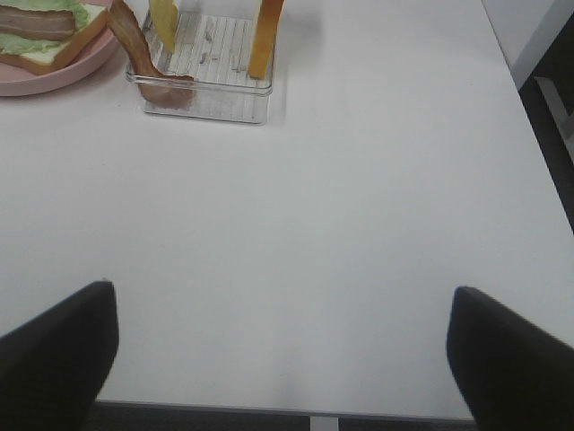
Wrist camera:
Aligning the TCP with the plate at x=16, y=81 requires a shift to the left.
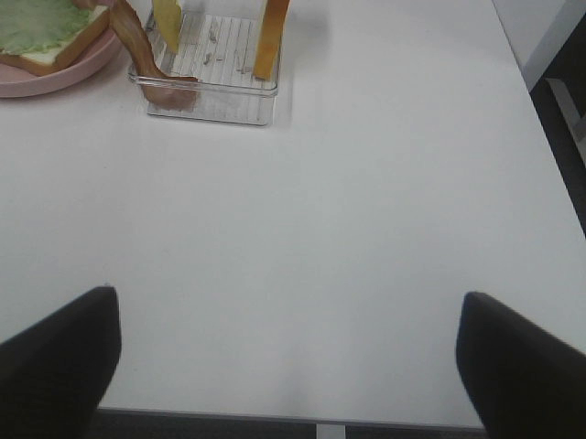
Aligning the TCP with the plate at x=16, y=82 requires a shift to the left.
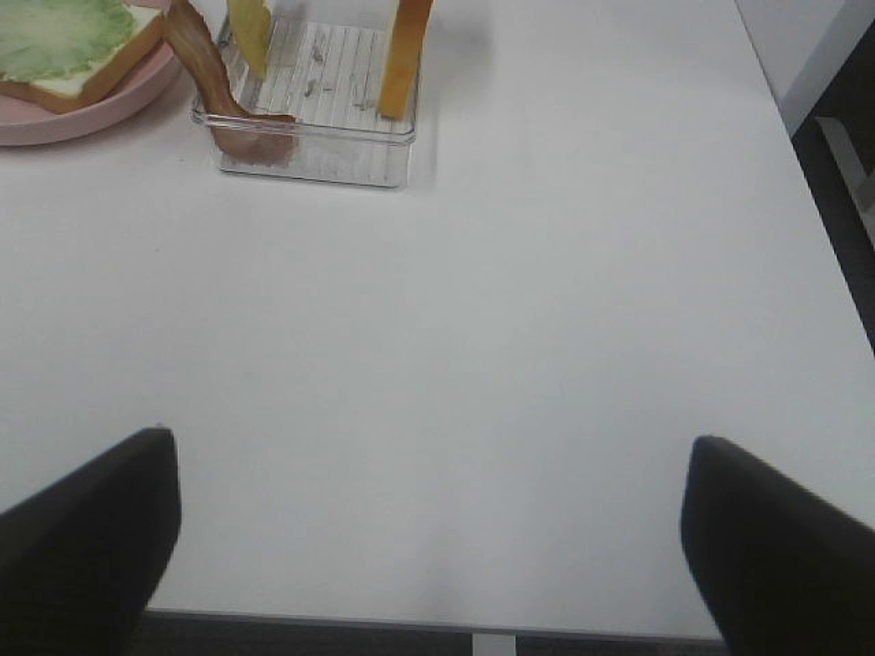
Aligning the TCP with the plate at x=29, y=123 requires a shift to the left.
